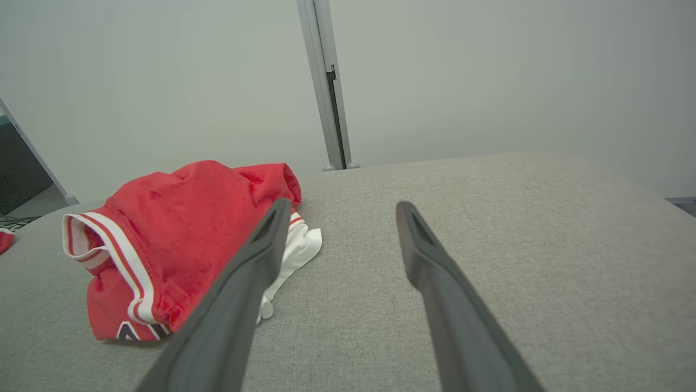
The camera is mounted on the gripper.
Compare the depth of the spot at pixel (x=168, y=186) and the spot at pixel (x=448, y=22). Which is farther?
spot at pixel (x=448, y=22)

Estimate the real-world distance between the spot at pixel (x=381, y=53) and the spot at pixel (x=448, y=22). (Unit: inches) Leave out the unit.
5.9

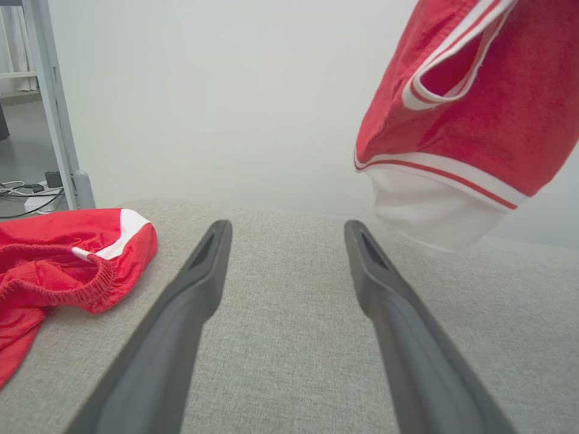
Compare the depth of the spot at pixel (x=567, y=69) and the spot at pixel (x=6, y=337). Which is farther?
spot at pixel (x=6, y=337)

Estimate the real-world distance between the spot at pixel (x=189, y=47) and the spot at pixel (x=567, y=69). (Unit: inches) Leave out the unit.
26.6

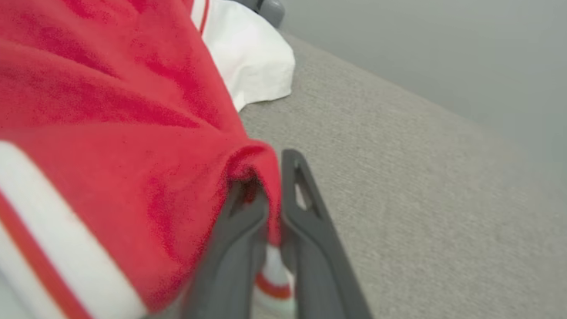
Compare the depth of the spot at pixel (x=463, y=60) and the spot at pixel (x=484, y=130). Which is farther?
spot at pixel (x=463, y=60)

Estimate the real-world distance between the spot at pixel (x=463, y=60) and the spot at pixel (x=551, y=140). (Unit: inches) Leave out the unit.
8.1

